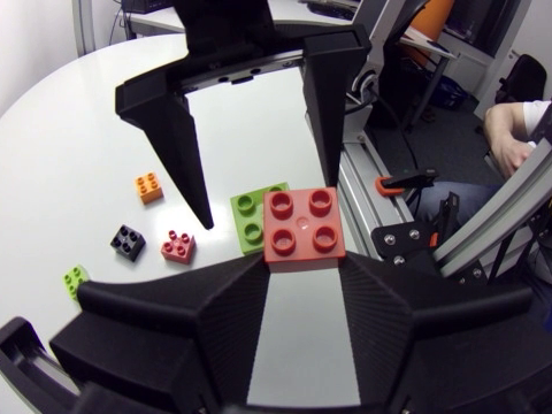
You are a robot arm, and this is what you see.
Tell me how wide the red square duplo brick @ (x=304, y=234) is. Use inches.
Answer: approx. 1.3 inches
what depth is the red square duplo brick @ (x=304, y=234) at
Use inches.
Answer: approx. 4.3 inches
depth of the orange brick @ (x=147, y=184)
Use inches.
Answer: approx. 11.8 inches
